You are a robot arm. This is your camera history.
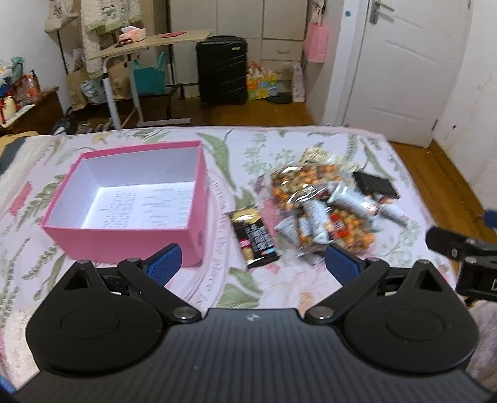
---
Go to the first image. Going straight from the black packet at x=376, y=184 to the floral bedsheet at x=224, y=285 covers 37 cm.
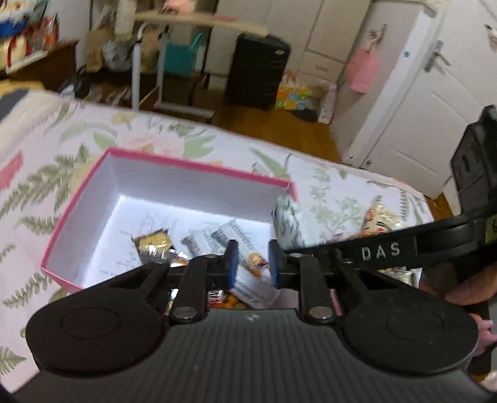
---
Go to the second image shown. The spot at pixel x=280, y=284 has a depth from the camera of 10 cm.
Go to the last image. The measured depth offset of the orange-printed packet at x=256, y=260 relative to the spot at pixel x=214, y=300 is 6 cm.
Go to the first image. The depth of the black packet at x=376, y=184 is 45 cm.
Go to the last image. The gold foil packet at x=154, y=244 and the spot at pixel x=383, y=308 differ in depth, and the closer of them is the spot at pixel x=383, y=308.
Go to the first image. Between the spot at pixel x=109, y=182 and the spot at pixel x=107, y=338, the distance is 53 cm.
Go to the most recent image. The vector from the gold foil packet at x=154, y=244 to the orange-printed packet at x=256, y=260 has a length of 15 cm.
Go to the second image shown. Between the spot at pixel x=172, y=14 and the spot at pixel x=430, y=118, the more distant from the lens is the spot at pixel x=430, y=118.
